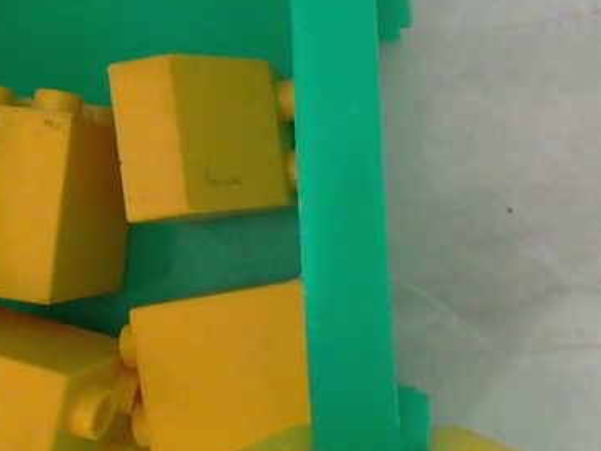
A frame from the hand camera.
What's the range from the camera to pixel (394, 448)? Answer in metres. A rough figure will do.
Somewhere near 0.07 metres.
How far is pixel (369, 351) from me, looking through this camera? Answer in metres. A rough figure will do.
Maybe 0.07 metres.
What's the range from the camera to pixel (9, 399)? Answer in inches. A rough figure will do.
It's about 5 inches away.
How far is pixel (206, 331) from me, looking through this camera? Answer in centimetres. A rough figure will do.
13 centimetres or so.
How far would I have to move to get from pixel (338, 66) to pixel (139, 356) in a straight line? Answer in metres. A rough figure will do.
approx 0.08 metres
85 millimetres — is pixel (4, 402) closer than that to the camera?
No
